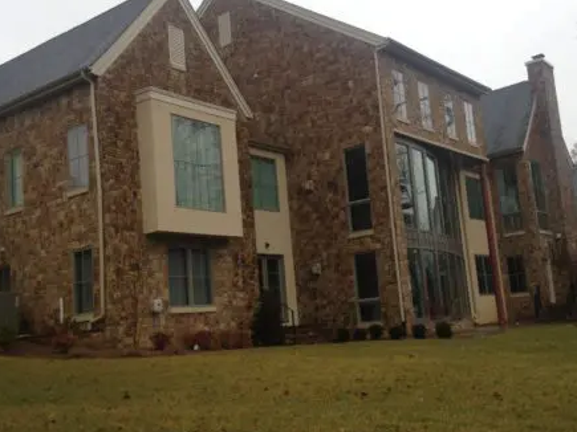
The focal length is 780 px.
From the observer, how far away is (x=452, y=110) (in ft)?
90.7

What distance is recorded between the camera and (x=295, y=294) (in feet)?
80.0

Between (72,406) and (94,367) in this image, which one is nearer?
(72,406)

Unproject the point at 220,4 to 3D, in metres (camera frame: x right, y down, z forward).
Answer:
(-2.45, -7.67, 28.27)

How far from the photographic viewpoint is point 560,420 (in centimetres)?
774

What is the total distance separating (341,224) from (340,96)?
4026 millimetres

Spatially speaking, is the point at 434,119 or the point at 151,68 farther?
the point at 434,119

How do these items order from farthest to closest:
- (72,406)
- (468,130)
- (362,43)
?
(468,130)
(362,43)
(72,406)

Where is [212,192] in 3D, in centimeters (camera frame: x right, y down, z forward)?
(-190, -58, 1963)

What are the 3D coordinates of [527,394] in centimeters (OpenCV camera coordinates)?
(286, 213, 926)

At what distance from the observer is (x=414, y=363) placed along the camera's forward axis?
1250 centimetres

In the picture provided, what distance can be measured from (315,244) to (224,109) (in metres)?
5.93

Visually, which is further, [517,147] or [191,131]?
[517,147]

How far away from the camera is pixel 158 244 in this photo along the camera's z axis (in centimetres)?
1842

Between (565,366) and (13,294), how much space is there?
41.1 ft

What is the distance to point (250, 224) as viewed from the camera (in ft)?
69.7

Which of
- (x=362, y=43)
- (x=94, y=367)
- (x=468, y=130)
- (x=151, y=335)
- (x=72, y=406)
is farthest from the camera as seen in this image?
(x=468, y=130)

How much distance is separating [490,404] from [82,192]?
468 inches

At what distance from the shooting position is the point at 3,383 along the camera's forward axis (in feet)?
38.1

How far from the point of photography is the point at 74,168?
1841cm

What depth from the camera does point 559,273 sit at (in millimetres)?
32195

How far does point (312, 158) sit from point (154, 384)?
1462cm

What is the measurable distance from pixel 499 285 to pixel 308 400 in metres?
18.3
